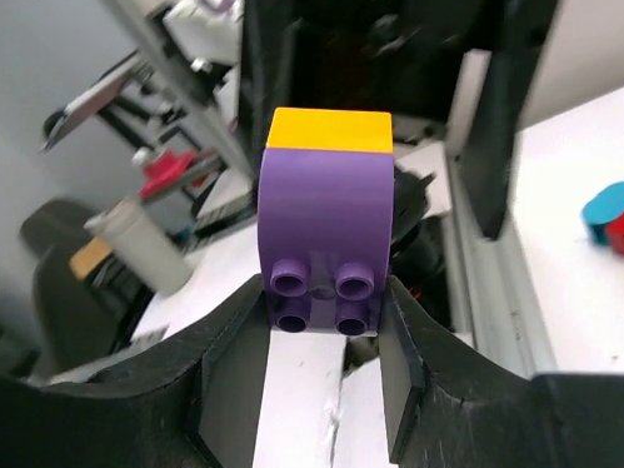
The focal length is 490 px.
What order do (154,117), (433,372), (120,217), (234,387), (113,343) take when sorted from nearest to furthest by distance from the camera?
(433,372) < (234,387) < (120,217) < (154,117) < (113,343)

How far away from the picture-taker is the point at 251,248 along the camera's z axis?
884mm

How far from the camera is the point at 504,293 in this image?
0.50 metres

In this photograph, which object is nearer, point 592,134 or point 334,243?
point 334,243

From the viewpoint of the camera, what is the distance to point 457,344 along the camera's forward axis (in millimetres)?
90

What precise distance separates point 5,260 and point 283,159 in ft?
9.21

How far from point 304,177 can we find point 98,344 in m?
2.03

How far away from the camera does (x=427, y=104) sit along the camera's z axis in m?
0.22

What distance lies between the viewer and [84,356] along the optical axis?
182.2 cm

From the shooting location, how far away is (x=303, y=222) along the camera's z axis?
0.12m

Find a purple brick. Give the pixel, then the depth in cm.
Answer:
(323, 233), 11.6 cm

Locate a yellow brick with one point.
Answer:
(330, 130)

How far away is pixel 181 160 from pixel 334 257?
1451mm

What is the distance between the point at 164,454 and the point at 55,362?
1.84 metres

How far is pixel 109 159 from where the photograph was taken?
8.748 feet

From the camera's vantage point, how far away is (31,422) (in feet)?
0.16

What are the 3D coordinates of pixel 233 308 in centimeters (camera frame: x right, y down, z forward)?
(-1.9, 1.8, 12.2)

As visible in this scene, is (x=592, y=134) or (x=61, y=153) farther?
(x=61, y=153)

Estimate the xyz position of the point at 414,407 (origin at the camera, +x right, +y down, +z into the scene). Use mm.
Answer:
(19, 32, 89)
